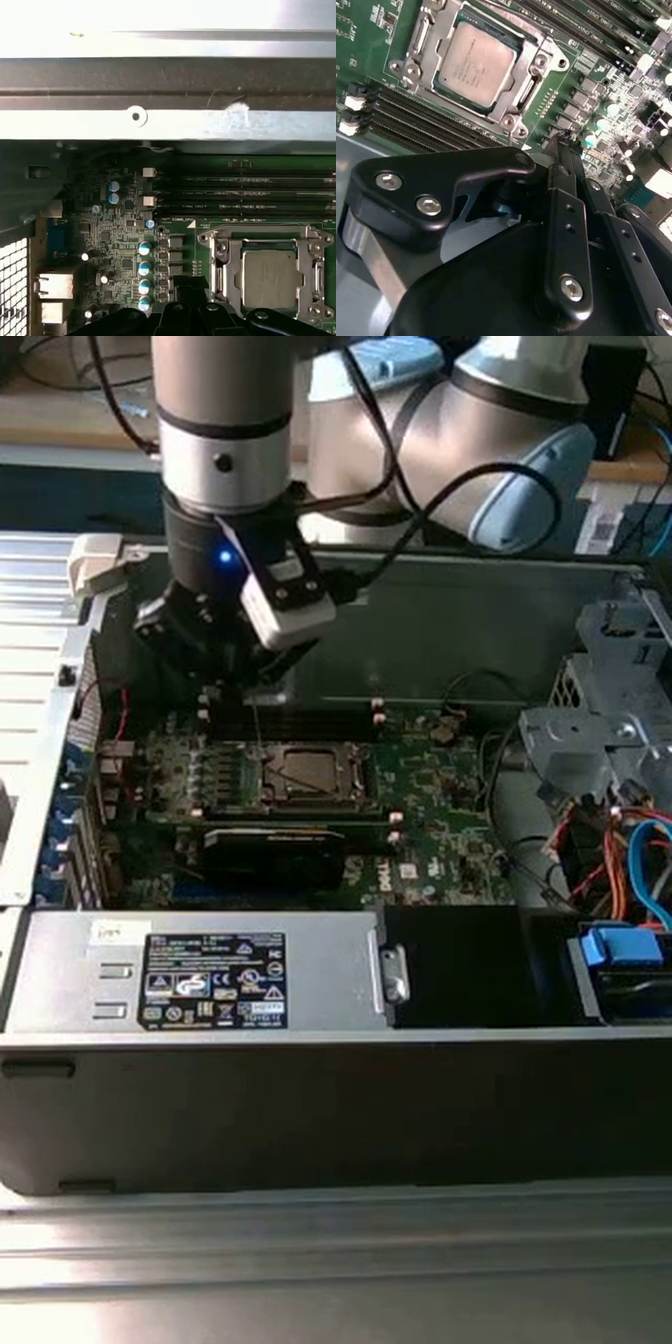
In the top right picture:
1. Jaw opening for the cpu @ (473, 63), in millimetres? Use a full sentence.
The estimated width of the cpu @ (473, 63) is 39 mm.
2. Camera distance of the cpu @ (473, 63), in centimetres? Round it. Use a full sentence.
The cpu @ (473, 63) lies at roughly 17 cm from the camera.
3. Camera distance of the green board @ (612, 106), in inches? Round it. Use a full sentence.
The distance between the lens and the green board @ (612, 106) is 7 in.
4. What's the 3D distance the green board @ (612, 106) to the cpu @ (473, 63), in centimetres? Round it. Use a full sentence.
The actual distance between the green board @ (612, 106) and the cpu @ (473, 63) is close to 9 cm.
